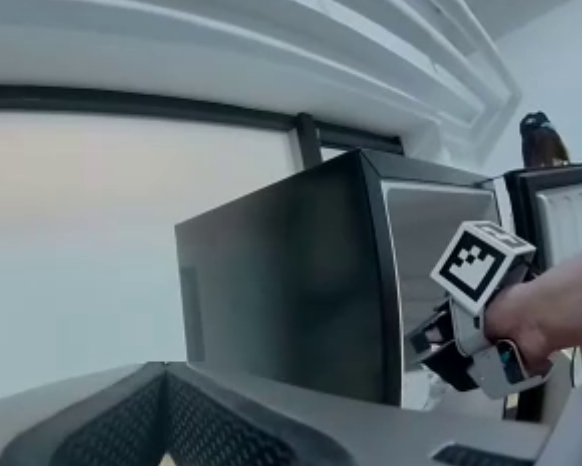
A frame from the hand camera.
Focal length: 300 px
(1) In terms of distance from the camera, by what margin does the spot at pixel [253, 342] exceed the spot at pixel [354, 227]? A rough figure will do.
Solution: 0.09m
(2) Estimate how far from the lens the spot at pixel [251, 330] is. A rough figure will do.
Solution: 0.33m
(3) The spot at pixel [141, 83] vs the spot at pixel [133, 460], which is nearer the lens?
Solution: the spot at pixel [133, 460]
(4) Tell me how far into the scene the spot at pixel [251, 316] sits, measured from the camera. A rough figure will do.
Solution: 0.33m
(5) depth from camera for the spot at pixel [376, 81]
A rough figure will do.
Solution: 1.53m
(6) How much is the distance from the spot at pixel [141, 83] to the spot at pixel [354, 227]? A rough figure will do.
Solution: 0.97m
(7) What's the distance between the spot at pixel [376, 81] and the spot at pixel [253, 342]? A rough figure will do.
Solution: 1.56m
